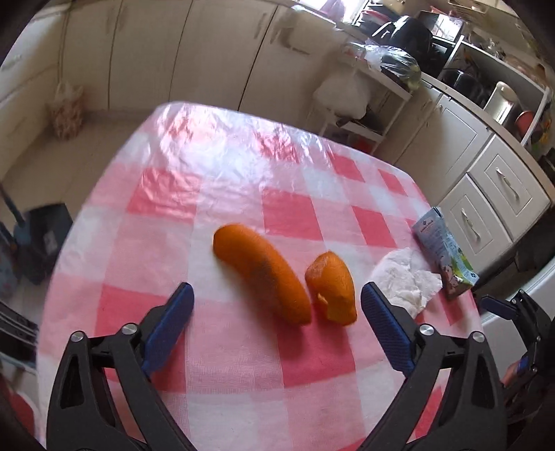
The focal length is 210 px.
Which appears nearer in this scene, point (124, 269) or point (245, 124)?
point (124, 269)

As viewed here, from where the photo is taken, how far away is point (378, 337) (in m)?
0.088

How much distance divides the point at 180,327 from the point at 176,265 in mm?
43

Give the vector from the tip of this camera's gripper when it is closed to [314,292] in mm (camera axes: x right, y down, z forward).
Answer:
(27, 13, 15)

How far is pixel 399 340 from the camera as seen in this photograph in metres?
0.068

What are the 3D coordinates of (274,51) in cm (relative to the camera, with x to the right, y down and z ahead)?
(-0.6, -77.9, 72.8)

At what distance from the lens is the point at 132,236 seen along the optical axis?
0.119 m

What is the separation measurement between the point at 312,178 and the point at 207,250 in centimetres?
15.2

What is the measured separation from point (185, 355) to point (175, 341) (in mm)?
16

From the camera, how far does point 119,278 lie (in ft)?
0.326

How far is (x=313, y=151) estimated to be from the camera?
0.287 m

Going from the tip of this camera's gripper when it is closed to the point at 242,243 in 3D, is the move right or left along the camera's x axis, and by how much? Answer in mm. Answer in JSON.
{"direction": "left", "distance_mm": 20}

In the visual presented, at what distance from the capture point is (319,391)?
0.326 ft

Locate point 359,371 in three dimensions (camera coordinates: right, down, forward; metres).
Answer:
(0.058, 0.102, 0.115)

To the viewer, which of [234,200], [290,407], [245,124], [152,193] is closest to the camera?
[290,407]

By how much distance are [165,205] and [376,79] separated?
914 millimetres

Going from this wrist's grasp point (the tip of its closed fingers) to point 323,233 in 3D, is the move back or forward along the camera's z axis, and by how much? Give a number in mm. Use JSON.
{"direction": "forward", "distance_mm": 59}

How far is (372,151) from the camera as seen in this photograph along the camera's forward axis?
101.8cm

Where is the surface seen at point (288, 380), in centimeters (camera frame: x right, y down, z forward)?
(0.7, 9.0, 10.0)

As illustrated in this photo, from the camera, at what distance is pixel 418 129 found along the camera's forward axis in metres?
0.775

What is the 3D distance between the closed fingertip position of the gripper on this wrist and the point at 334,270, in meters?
0.042

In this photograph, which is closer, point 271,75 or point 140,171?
point 140,171

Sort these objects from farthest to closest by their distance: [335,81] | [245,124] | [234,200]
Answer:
[335,81]
[245,124]
[234,200]

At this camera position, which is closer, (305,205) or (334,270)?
(334,270)

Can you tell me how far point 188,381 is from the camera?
0.081 meters

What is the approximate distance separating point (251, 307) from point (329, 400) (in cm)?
8.1

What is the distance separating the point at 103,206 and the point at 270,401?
0.170 meters
